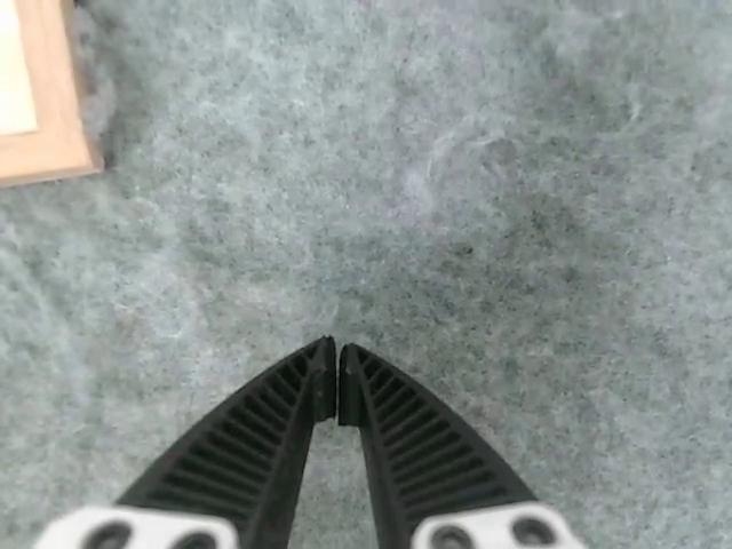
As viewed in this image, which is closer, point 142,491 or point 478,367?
point 142,491

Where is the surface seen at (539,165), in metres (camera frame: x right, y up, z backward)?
(0.045, 0.031, -0.145)

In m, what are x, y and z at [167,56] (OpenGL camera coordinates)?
(-0.054, 0.057, -0.135)

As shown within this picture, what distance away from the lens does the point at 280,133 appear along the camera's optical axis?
13.8 centimetres

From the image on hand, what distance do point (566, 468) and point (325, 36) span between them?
138 millimetres

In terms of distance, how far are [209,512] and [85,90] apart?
10.7 cm

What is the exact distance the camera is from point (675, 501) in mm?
152

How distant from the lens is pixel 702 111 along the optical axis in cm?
14.9

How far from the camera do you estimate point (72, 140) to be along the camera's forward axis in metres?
0.124

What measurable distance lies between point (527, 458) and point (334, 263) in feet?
0.256

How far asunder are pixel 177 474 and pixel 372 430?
35 millimetres

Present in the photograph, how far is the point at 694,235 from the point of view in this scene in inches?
5.91

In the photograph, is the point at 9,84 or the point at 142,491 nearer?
the point at 142,491

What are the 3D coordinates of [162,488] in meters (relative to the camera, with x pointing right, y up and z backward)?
(-0.033, -0.033, -0.080)

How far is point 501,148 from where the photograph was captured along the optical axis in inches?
5.65

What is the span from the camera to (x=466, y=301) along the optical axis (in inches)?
5.66

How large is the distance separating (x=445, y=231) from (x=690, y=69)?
0.085 m

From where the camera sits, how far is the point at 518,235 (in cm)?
14.5

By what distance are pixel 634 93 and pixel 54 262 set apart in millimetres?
163

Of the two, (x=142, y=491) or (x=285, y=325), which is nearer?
(x=142, y=491)

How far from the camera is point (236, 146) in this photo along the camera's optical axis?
0.137 meters
